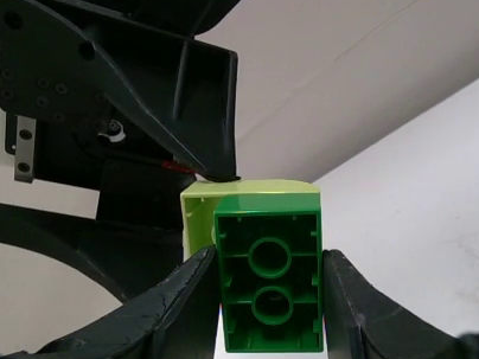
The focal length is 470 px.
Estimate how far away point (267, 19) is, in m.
0.72
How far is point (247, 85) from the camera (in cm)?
80.6
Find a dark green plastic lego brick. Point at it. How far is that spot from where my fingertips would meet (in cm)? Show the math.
Where the fingertips would meet: pixel (269, 258), depth: about 14.9 cm
Dark green plastic lego brick: pixel (267, 231), depth: about 13.9 cm
Ahead = object depth - fingertip depth = 13.9 - 14.9 = -1.0 cm
Right of the fingertips: about 0.0 cm
Down from the fingertips: about -0.9 cm
Distance = sqrt(ahead^2 + right^2 + down^2) = sqrt((-1.0)^2 + 0.0^2 + (-0.9)^2) = 1.3 cm
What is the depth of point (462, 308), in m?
0.52
